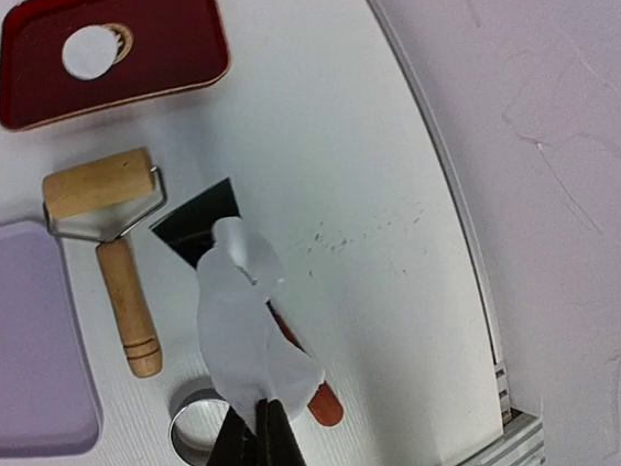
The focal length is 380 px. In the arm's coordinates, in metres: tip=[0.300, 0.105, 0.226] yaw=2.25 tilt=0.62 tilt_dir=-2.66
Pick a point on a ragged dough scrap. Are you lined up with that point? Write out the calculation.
Ragged dough scrap: pixel (243, 332)
Spot straight below the gripper: (271, 412)
Error right in the picture ≈ -0.006 m
Error up in the picture ≈ 0.021 m
Picture right, in the arm's axes = (cos(yaw), sin(yaw)) = (cos(2.25), sin(2.25)) = (-0.628, 0.778)
Picture up, in the arm's axes = (-sin(yaw), cos(yaw)) = (-0.778, -0.628)
Move = error right × picture right + error up × picture up = -0.006 × (-0.628, 0.778) + 0.021 × (-0.778, -0.628) = (-0.013, -0.018) m
Goal = tip + move = (0.300, 0.105) + (-0.013, -0.018) = (0.287, 0.087) m
Distance to move = √((-0.013)² + (-0.018)²) = 0.022 m
Lined up (within 0.02 m)? 0.022 ≥ 0.02, so no
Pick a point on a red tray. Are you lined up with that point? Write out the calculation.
Red tray: pixel (172, 34)
Spot straight below the gripper: (271, 412)
Error right in the picture ≈ -0.064 m
Error up in the picture ≈ 0.279 m
Picture right, in the arm's axes = (cos(yaw), sin(yaw)) = (cos(2.25), sin(2.25)) = (-0.628, 0.778)
Picture up, in the arm's axes = (-sin(yaw), cos(yaw)) = (-0.778, -0.628)
Move = error right × picture right + error up × picture up = -0.064 × (-0.628, 0.778) + 0.279 × (-0.778, -0.628) = (-0.177, -0.225) m
Goal = tip + move = (0.300, 0.105) + (-0.177, -0.225) = (0.123, -0.120) m
Distance to move = √((-0.177)² + (-0.225)²) = 0.286 m
Lined up (within 0.02 m)? 0.286 ≥ 0.02, so no
